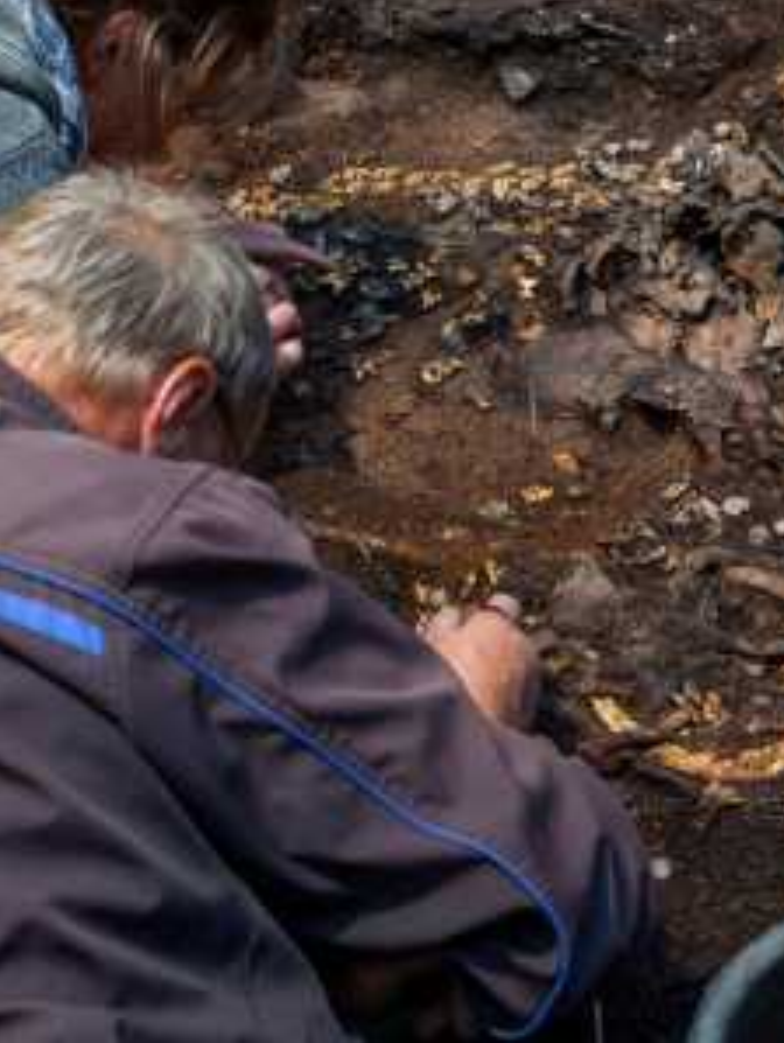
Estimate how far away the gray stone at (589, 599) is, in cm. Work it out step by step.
Endpoints: (584, 557), (584, 632)
Real size ≈ 14.1 cm
Apparent size = 632 − 557 = 75 px
Focal length ≈ 1780 px
Distance = focal length × real size ÷ apparent size = 1780 × 14.1 ÷ 75 = 334.6 cm
